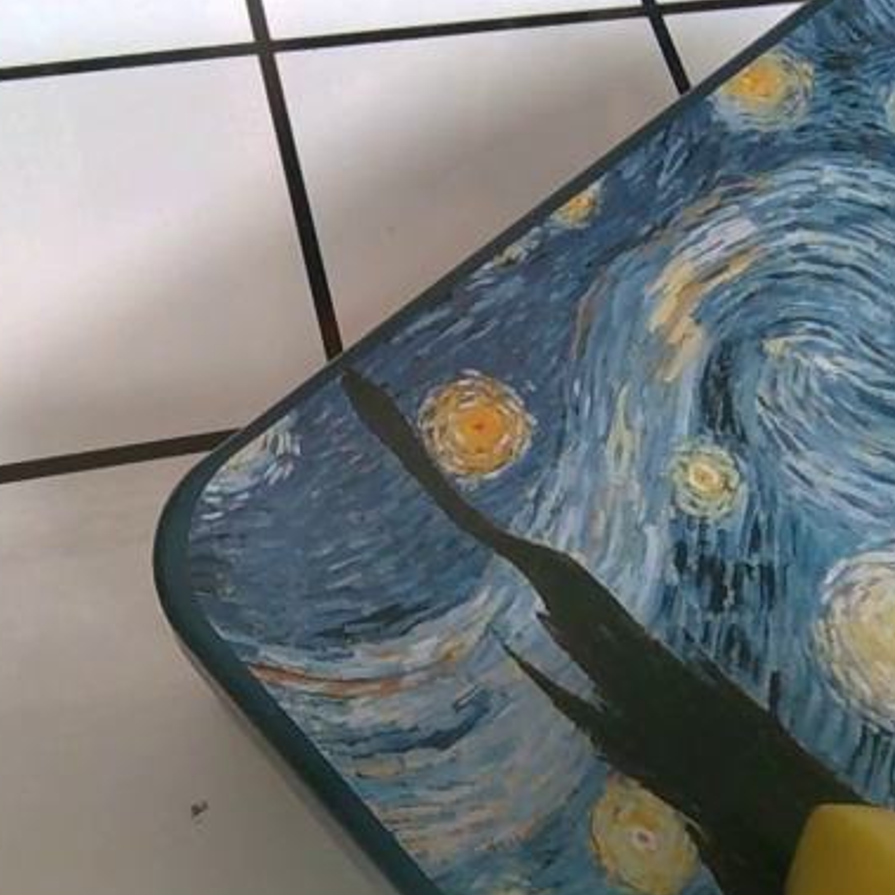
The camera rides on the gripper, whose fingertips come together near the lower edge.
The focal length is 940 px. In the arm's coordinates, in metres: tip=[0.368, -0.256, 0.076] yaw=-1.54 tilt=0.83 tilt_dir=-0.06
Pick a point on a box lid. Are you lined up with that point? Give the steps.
Box lid: pixel (721, 466)
Where the gripper would land if lowered straight down: (351, 855)
Offset right in the picture ≈ 0.042 m
Offset up in the picture ≈ 0.043 m
Picture right, in the arm's axes = (cos(yaw), sin(yaw)) = (cos(-1.54), sin(-1.54)) = (0.031, -1.000)
Picture up, in the arm's axes = (-sin(yaw), cos(yaw)) = (1.000, 0.031)
Move = offset right × picture right + offset up × picture up = 0.042 × (0.031, -1.000) + 0.043 × (1.000, 0.031) = (0.044, -0.041) m
Target = tip + move = (0.368, -0.256) + (0.044, -0.041) = (0.412, -0.297) m
Length of the move = √(0.044² + (-0.041)²) = 0.060 m
Lined up (within 0.02 m)? 0.060 ≥ 0.02, so no
